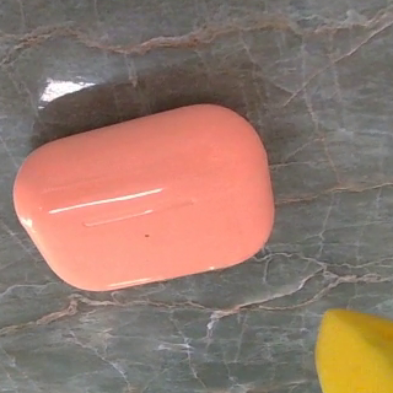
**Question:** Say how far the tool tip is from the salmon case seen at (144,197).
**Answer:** 28 mm

